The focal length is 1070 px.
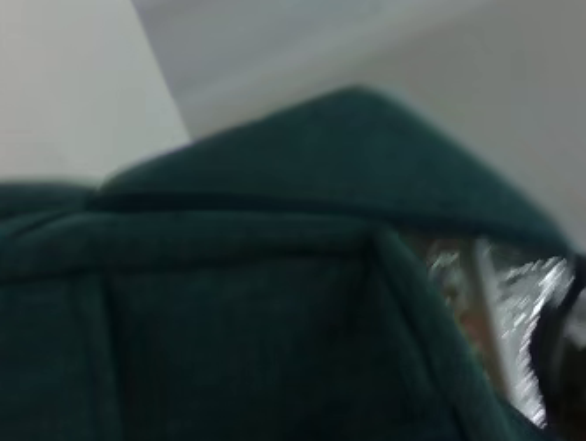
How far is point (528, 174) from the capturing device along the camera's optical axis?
144.2 cm

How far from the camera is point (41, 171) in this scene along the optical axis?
2.065ft

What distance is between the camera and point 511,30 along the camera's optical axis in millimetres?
1411

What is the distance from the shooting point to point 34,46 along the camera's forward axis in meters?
0.686

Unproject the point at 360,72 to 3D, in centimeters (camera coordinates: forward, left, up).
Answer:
(145.3, -9.2, 20.1)

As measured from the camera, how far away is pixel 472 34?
142.2cm

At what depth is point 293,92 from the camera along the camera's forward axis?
1514mm

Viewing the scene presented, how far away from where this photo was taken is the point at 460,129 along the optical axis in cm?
144.7

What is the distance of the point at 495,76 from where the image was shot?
142.7cm

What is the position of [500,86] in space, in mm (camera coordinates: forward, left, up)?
(1428, -276, 178)

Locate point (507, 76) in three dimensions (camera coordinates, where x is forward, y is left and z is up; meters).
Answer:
(1.423, -0.285, 0.191)

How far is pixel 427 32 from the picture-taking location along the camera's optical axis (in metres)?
1.432
